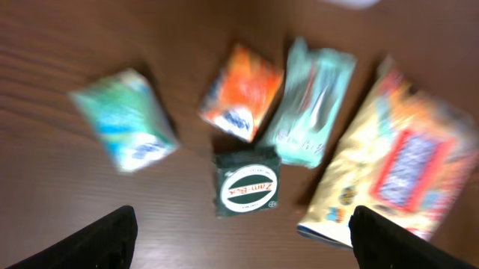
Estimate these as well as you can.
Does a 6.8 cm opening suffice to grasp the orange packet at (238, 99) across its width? Yep.
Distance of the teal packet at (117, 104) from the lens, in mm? Measured from the camera, the teal packet at (117, 104) is 190 mm away.
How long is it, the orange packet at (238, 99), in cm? The longest side of the orange packet at (238, 99) is approximately 7.6 cm.
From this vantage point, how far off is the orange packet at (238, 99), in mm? The orange packet at (238, 99) has a depth from the camera of 219 mm.
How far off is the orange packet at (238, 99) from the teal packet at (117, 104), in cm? As the crow flies, the teal packet at (117, 104) to the orange packet at (238, 99) is 10.0 cm.
